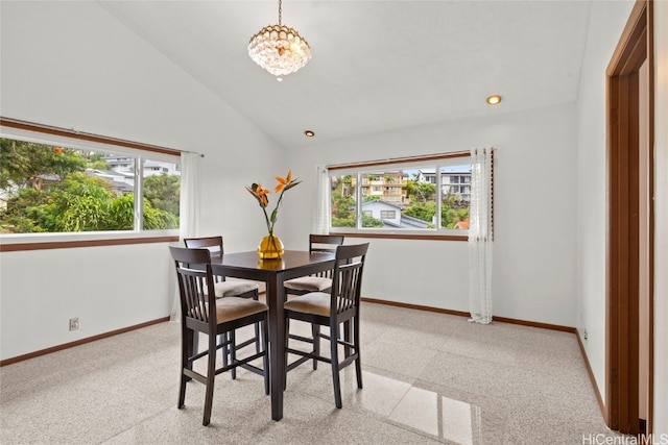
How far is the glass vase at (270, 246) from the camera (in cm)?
246.7
